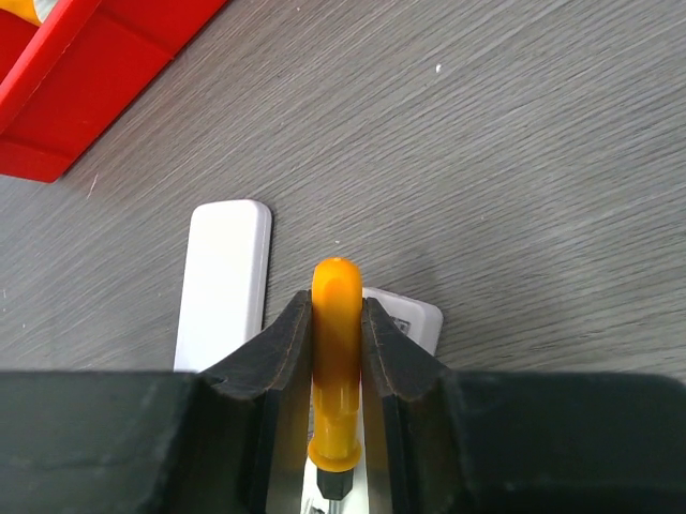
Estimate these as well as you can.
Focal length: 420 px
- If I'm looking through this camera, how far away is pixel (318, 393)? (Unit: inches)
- 5.3 in.
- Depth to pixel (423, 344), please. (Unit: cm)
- 15.1 cm.
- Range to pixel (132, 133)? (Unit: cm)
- 32.8 cm.
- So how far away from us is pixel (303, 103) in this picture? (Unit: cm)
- 22.9 cm.
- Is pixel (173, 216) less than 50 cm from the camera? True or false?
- True.
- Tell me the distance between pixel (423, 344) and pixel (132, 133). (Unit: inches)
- 11.6 in.
